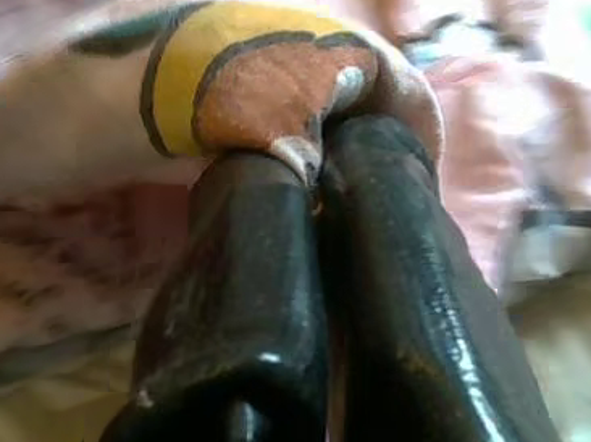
What is the depth value of point column 486, row 234?
a. 66.8 centimetres
b. 34.8 centimetres
b. 34.8 centimetres
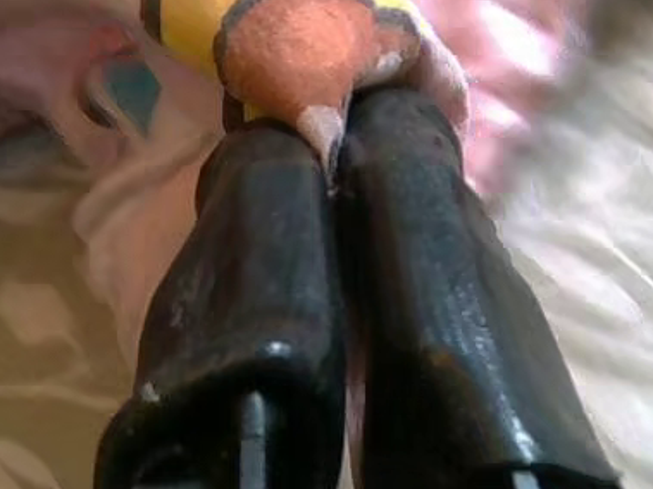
What is the depth value of point column 33, row 253?
a. 13.8 centimetres
b. 26.3 centimetres
c. 95.6 centimetres
d. 50.2 centimetres
b. 26.3 centimetres
